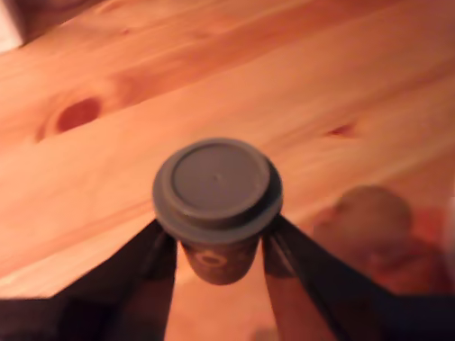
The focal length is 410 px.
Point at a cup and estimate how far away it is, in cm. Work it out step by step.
Position in the image: (217, 192)
Edges: (175, 238), (274, 168)
Size in pixels = √((274 − 175)² + (238 − 168)²) = 121 px
Actual size ≈ 3.2 cm
Depth = focal length × actual size / size in pixels = 410 × 3.2 / 121 = 10.8 cm
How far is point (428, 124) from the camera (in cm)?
26.1
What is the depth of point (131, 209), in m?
0.245
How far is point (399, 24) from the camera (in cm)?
33.2
